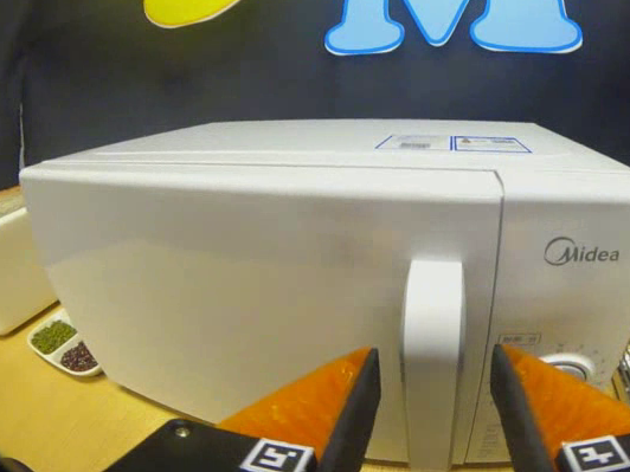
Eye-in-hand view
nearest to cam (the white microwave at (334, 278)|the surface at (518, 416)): the surface at (518, 416)
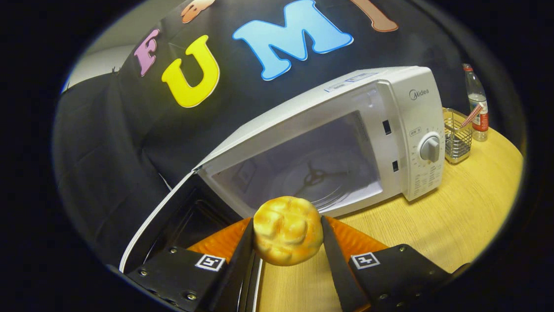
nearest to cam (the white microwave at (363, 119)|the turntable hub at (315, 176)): the white microwave
